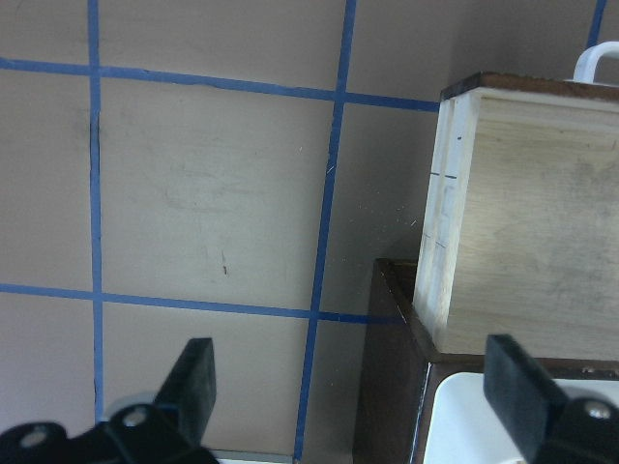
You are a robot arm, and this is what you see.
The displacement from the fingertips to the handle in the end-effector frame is 166 millimetres right, 117 millimetres up and 178 millimetres forward.
